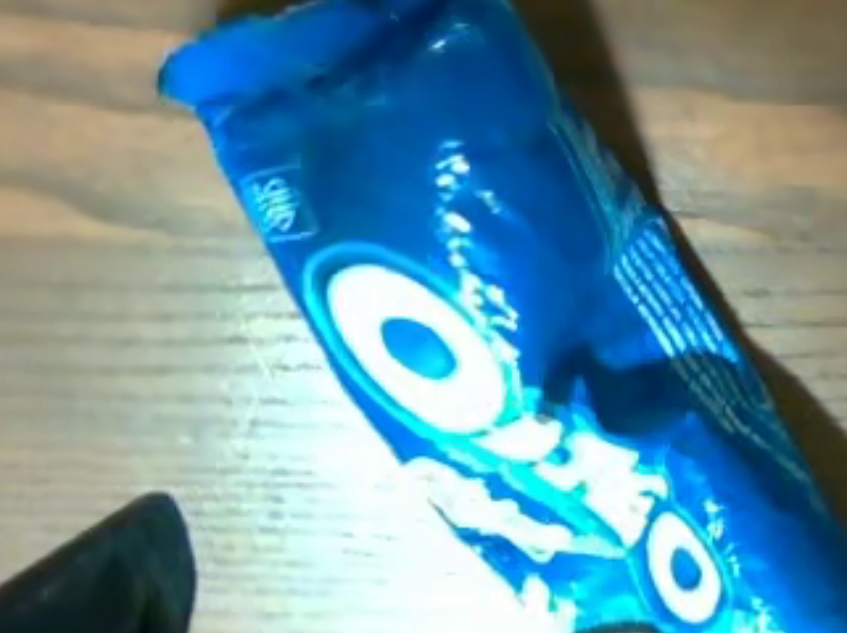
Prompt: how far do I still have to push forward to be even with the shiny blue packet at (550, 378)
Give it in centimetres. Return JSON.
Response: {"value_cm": 2.3}

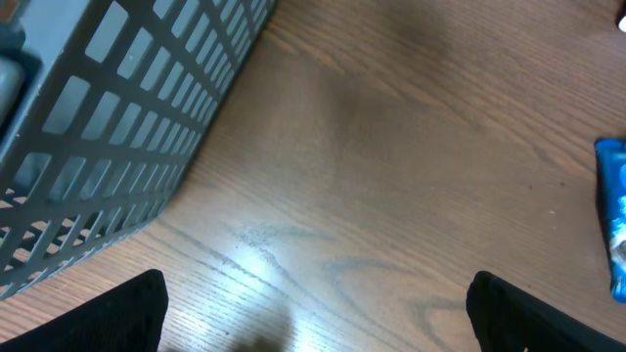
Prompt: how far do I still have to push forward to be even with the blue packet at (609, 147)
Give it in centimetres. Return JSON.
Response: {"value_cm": 27.9}

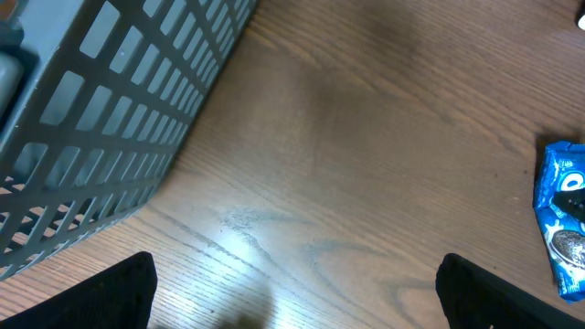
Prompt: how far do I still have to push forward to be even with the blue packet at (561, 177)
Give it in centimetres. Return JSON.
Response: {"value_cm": 24.2}

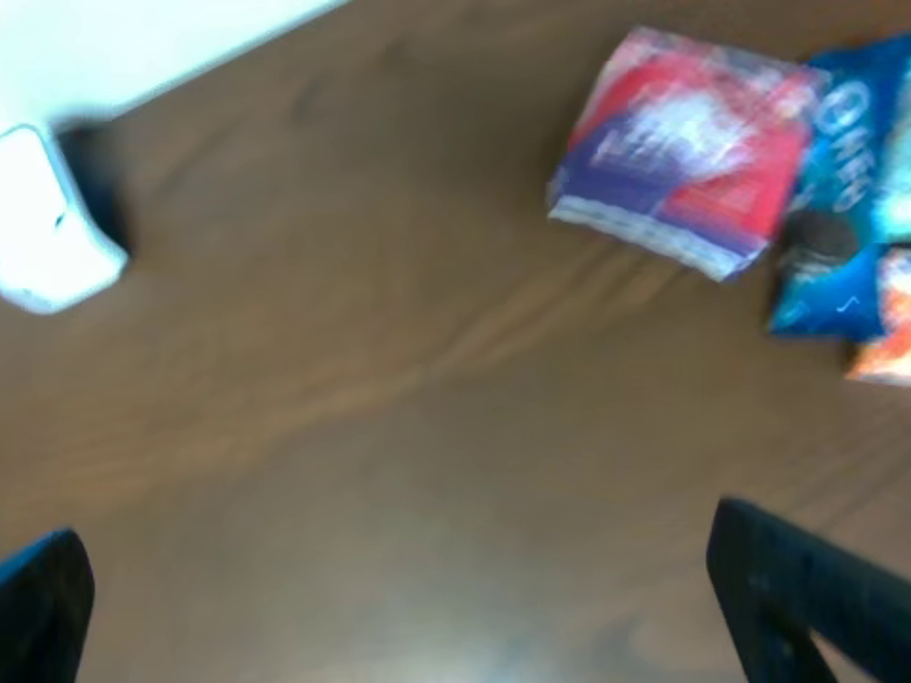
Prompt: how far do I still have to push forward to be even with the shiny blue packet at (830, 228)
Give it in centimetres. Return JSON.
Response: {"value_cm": 29.8}

